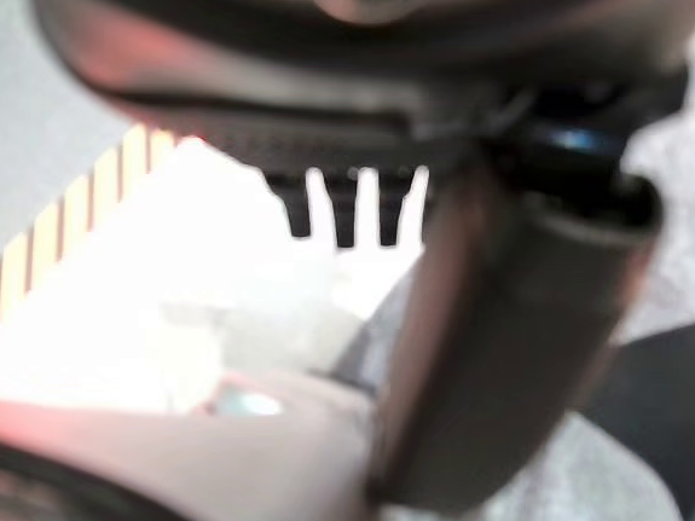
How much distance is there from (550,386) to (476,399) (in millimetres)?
12

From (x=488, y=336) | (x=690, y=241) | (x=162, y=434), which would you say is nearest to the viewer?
(x=488, y=336)

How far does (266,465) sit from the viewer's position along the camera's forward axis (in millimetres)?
81

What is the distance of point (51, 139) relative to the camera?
0.585 metres

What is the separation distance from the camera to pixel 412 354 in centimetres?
7.0

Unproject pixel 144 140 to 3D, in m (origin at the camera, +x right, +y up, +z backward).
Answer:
(-0.305, 0.179, -0.587)

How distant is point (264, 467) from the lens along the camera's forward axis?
0.080 m

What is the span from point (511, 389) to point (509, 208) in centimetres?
3.2

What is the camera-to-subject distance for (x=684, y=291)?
0.501 meters

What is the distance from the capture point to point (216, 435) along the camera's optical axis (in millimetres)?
86

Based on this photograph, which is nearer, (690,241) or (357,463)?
(357,463)

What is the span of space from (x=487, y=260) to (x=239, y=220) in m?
0.531

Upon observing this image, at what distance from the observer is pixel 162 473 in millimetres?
96

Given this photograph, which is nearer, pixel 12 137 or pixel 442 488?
pixel 442 488

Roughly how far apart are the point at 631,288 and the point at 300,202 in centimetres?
10.9

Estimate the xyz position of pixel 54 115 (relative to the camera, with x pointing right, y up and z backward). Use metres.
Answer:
(-0.441, 0.218, -0.595)

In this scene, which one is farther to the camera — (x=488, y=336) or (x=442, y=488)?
(x=442, y=488)

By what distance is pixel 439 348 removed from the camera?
0.196 ft

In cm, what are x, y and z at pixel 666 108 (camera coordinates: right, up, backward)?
(4.3, 2.0, -4.7)

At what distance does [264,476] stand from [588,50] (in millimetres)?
91

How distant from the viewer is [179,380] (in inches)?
19.33

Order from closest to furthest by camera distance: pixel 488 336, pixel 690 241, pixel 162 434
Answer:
pixel 488 336 → pixel 162 434 → pixel 690 241

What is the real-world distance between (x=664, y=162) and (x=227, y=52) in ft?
2.453
